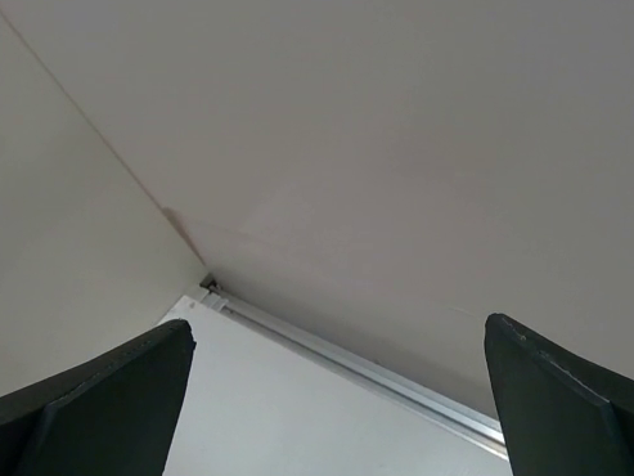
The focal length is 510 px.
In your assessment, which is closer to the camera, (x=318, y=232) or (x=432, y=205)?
(x=432, y=205)

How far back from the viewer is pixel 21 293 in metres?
0.634

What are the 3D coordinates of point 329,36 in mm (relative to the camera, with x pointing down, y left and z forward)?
(-121, -8, 310)

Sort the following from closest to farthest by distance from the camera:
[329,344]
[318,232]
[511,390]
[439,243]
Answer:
[511,390]
[439,243]
[318,232]
[329,344]

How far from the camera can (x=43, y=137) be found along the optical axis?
611 millimetres

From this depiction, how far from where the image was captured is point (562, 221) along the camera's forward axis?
29.9cm

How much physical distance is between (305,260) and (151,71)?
242 millimetres

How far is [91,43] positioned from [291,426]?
1.479 feet

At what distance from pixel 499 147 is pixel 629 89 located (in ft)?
0.257

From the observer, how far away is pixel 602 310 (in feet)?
1.088

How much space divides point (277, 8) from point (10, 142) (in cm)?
41.2

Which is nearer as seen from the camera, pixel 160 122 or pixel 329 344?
pixel 160 122

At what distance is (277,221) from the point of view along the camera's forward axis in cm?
54.3

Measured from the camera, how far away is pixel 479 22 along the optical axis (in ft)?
0.801

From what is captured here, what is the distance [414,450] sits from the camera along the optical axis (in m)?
0.517

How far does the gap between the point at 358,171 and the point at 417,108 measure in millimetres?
90

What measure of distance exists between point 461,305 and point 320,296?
220 mm

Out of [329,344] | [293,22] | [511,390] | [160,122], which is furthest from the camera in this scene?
[329,344]

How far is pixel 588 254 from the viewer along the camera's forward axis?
305mm

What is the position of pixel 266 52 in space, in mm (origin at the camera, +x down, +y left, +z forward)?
(-127, 34, 357)

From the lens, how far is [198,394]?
2.206ft

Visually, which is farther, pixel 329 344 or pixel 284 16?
pixel 329 344

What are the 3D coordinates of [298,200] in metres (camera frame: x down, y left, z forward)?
(-0.035, 0.016, 0.478)
